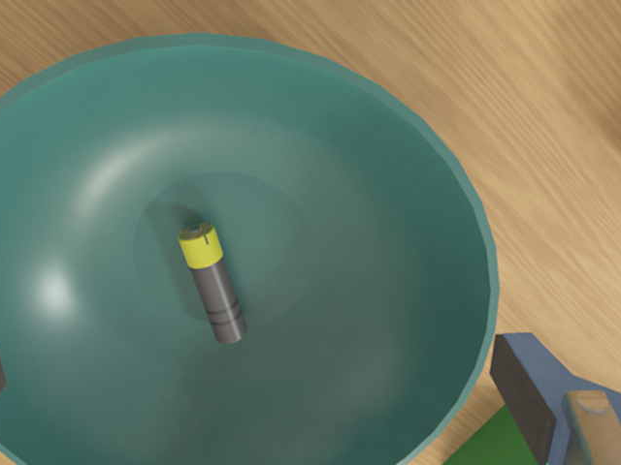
> Q: distance between the battery at (x=213, y=282) and the bowl at (x=295, y=226)?
A: 1.8 centimetres B: 0.9 centimetres C: 3.9 centimetres
C
> Let me check the distance from pixel (x=69, y=236) to pixel (x=516, y=293).
A: 39.8 centimetres B: 19.1 centimetres
B
> If I'm looking through this camera, how far away is the battery at (x=213, y=282)?
A: 3.2 centimetres B: 6.0 centimetres C: 21.2 centimetres D: 11.2 centimetres
C
> In this picture, how far from the camera is the bowl at (x=295, y=226)?
A: 12.8 centimetres B: 22.0 centimetres
B
> If I'm looking through this camera, how far away is pixel (x=206, y=251)?
A: 39.3 centimetres B: 5.7 centimetres C: 10.8 centimetres D: 20.6 centimetres
D
> Find the distance between pixel (x=206, y=251) and pixel (x=107, y=80).
A: 20.6 centimetres B: 4.3 centimetres C: 12.2 centimetres D: 7.3 centimetres
D
> Pixel (x=516, y=293) or pixel (x=69, y=236), which one's closer?
A: pixel (x=516, y=293) B: pixel (x=69, y=236)
B
